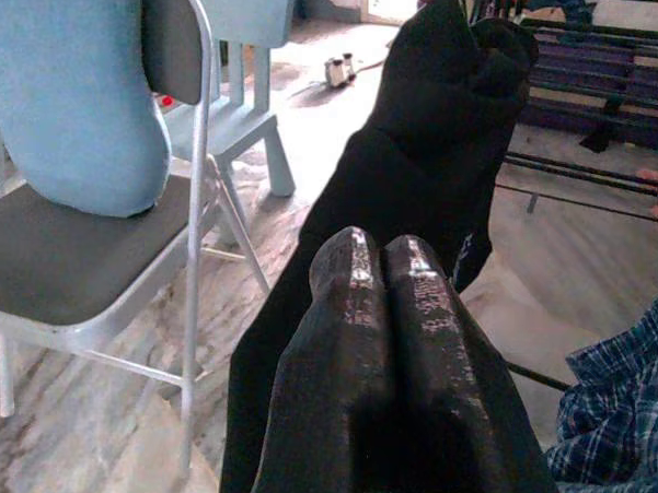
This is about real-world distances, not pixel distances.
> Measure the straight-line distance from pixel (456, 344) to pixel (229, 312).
It comes to 1045 mm.
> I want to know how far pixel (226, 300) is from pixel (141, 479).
About 411 mm.
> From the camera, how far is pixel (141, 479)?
About 809 mm.
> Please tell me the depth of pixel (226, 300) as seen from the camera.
The camera is 1093 mm from pixel (226, 300).
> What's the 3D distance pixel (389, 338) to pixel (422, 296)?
Best guess: 9 mm.
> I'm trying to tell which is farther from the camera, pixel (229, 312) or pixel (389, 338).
Pixel (229, 312) is further.
